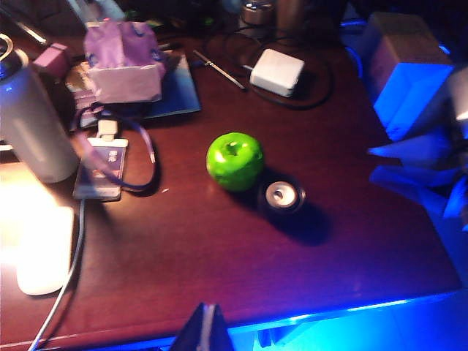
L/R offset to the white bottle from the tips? left: 9.1 inches
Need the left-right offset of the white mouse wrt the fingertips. left: 9.1 inches
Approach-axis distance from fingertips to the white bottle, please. around 11.5 inches
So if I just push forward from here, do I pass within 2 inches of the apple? nope
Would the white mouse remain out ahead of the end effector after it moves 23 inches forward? nope
